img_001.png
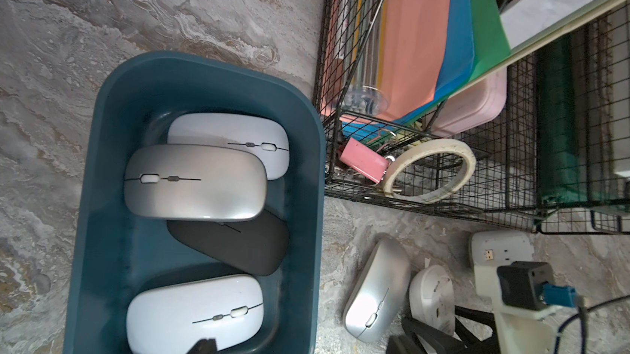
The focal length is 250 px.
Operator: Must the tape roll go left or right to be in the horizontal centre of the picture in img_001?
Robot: left
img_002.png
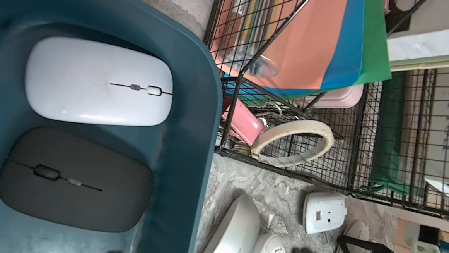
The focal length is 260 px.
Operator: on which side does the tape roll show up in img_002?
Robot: right
